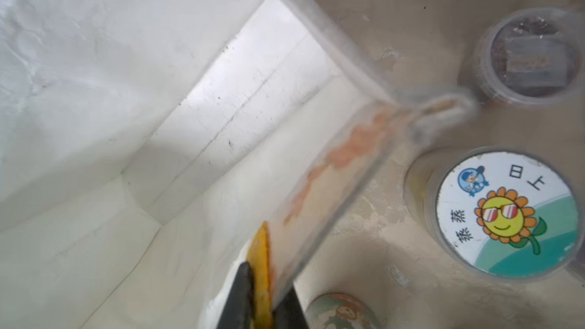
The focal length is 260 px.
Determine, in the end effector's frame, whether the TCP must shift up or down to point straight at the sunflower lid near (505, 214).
Shift down.
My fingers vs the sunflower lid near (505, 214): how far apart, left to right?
Looks like 15.9 cm to the right.
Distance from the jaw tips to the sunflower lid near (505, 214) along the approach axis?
About 6.9 cm.
